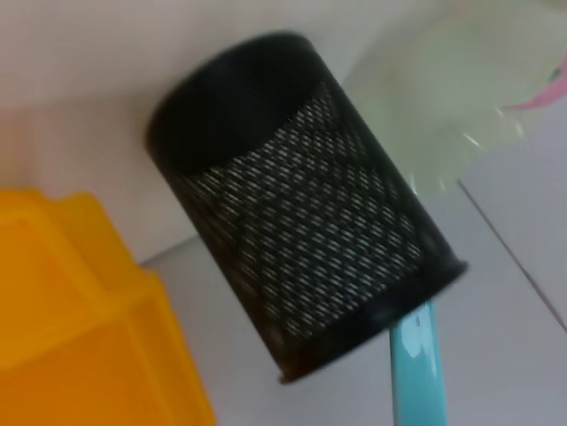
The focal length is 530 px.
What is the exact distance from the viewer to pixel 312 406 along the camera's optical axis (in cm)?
36.0

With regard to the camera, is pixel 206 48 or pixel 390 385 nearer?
pixel 206 48

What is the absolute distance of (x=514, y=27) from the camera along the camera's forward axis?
0.838 feet

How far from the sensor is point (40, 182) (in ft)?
0.628

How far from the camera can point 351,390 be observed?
1.220 ft

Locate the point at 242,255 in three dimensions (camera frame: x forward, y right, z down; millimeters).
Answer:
(187, -17, 14)

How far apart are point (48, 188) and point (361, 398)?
0.260 m

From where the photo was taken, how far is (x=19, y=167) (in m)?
0.176

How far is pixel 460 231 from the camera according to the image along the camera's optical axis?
0.451 metres

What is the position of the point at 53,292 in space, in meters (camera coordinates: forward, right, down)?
(0.129, -0.056, 0.019)

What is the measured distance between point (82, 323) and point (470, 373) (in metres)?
0.348

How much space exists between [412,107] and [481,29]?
4.9 centimetres

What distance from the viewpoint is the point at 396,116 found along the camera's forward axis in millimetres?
318

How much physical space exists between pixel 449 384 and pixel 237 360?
0.161m

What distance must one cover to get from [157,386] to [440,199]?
360mm

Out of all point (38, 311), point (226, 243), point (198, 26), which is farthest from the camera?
point (226, 243)

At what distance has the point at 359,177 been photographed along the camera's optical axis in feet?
0.603

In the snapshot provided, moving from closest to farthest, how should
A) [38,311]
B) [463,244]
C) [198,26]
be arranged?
[38,311] < [198,26] < [463,244]

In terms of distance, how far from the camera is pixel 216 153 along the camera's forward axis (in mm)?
187

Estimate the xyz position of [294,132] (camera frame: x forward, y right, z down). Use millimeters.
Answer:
(184, 2, -28)

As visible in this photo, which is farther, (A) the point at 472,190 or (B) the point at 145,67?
(A) the point at 472,190

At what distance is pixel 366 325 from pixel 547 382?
1.085 feet

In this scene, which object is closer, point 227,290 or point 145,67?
point 145,67
